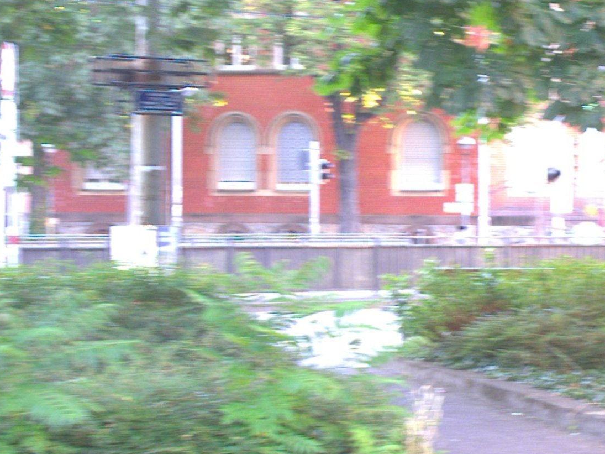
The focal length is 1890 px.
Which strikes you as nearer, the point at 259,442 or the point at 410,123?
the point at 259,442

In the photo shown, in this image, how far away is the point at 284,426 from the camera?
8.78 meters

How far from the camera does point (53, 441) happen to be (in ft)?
27.8

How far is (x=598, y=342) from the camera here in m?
14.4

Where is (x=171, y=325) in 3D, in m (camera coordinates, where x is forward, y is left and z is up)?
(12.41, 0.86, -0.64)

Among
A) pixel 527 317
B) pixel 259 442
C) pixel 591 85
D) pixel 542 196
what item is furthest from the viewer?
pixel 542 196

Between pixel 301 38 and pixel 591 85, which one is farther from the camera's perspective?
pixel 301 38

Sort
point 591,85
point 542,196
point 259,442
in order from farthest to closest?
point 542,196 → point 591,85 → point 259,442

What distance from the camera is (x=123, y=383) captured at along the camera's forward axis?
1024 cm

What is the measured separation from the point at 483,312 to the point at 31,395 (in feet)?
25.3

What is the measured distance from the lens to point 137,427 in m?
8.79

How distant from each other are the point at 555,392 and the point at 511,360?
4.03ft

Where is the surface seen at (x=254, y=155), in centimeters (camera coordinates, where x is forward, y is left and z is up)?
(6421, 162, 240)

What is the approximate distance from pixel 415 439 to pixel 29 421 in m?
1.96

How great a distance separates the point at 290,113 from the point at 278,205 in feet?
10.2

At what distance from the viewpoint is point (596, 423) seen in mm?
12110

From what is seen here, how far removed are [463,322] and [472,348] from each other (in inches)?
22.4

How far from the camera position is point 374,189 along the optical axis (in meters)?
62.4

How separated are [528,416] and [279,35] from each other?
46.1m

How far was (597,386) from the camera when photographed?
527 inches

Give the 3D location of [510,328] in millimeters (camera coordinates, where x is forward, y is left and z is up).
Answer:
(14664, -1616, -780)

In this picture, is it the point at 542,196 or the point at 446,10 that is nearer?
the point at 446,10

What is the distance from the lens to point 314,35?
58.6 m
